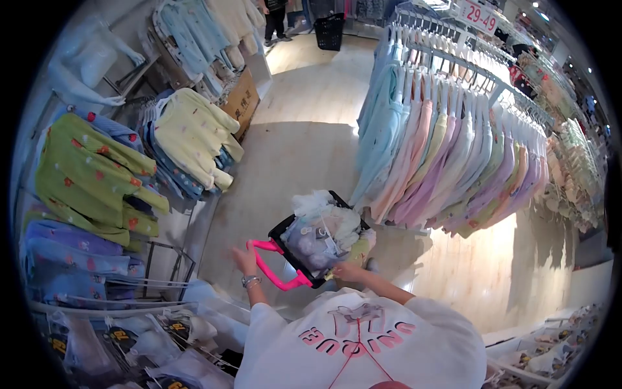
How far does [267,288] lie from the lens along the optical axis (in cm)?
142.1

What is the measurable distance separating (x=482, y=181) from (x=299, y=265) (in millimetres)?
963

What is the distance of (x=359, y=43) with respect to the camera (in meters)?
2.162

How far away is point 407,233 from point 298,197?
3.029 ft

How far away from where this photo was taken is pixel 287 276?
164.0 cm

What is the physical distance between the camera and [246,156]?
1.730 m

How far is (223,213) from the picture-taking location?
64.05 inches

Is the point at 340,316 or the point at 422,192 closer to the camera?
the point at 340,316

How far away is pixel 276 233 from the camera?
1.056m

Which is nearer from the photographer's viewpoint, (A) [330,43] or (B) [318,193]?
(B) [318,193]

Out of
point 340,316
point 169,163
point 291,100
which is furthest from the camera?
point 291,100

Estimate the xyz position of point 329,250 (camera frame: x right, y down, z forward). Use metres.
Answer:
(0.075, 0.248, 0.990)

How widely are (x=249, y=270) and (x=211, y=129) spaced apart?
3.637 feet

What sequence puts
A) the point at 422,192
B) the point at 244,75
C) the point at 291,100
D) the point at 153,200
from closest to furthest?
the point at 422,192 → the point at 153,200 → the point at 244,75 → the point at 291,100

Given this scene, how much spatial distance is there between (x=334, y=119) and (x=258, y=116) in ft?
2.611

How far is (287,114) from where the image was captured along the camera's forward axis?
1.919m

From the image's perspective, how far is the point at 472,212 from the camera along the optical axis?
0.685 meters

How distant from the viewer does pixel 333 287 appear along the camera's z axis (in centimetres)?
143.8

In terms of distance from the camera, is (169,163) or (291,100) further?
(291,100)

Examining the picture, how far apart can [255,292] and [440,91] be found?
85.3 cm

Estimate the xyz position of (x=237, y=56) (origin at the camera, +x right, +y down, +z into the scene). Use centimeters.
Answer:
(-66.6, -125.3, 129.2)

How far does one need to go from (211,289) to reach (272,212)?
2.615 feet

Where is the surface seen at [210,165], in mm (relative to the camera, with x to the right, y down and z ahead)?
(-773, -266, 1314)
